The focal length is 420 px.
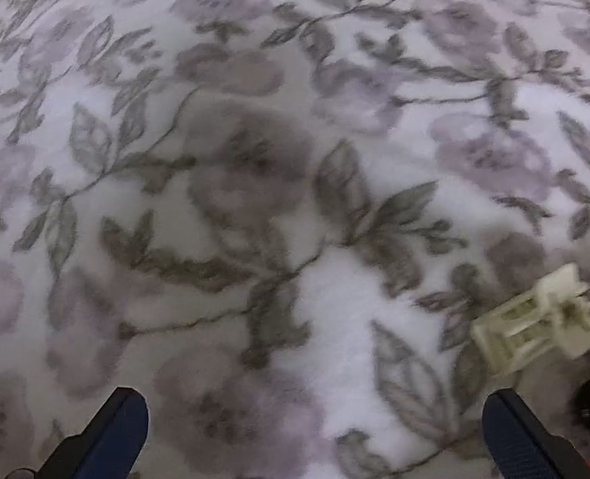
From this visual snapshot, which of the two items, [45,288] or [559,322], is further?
[45,288]

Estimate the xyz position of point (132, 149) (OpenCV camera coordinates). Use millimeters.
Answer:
(-88, -50, 213)

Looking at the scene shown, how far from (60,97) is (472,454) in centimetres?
31.0

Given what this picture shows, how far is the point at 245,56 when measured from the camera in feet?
0.784

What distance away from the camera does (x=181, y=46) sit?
0.244m

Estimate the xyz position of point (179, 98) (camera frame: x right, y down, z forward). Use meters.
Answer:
(-0.065, -0.080, 0.221)

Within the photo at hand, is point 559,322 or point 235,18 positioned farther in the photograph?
point 235,18

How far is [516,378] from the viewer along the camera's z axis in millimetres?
168

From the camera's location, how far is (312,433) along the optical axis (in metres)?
0.162

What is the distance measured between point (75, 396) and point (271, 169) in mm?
146

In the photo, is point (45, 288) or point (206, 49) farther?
point (206, 49)

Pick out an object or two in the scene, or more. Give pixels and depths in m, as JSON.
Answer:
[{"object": "cream hair clip", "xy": [538, 321], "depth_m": 0.142}]

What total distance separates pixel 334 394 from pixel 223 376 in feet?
0.158

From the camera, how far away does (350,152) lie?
0.197 metres

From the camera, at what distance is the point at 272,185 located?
0.203 meters

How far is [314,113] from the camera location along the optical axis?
221 mm

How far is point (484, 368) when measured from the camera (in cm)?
17.0

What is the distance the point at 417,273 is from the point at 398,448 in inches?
3.14
